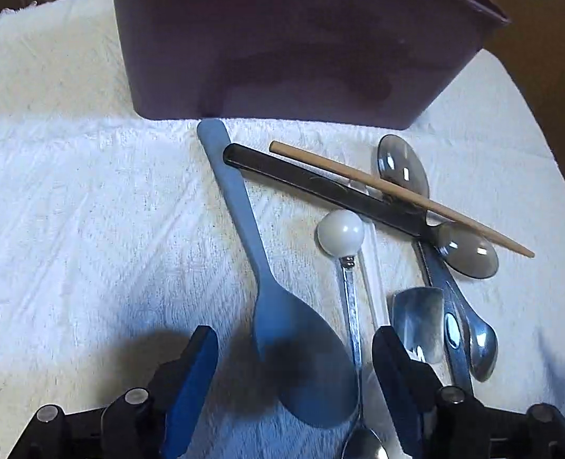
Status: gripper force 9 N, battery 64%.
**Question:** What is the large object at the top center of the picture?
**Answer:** A dark purple container

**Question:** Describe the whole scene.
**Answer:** Several utensils lie in a loose pile on a white cloth, including a blue-grey spoon, metal spoons and a thin wooden stick. A dark purple container stands behind them. Black gripper fingers reach in from the bottom of the picture.

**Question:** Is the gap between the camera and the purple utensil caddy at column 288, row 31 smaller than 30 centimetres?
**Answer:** Yes

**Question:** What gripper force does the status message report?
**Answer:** The gripper force is 9 N.

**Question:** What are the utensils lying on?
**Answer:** A white cloth

